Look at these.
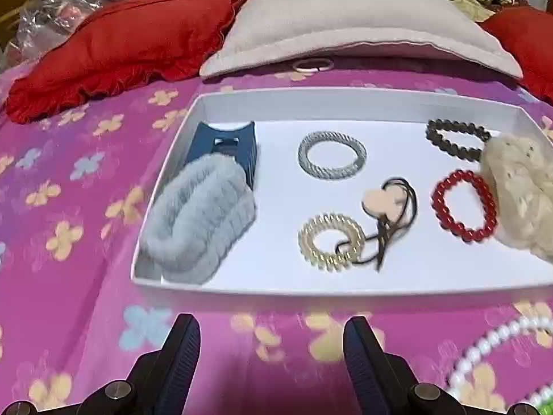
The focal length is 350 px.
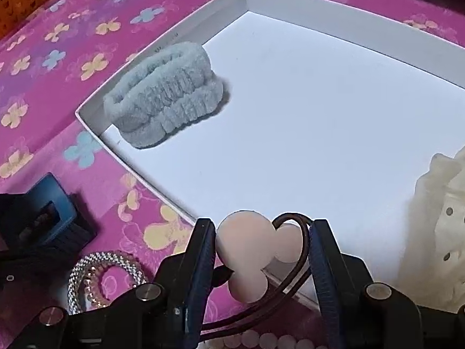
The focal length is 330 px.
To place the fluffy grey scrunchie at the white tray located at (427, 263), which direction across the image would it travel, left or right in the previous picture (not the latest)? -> right
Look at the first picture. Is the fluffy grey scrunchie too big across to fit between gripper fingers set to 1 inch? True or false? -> true
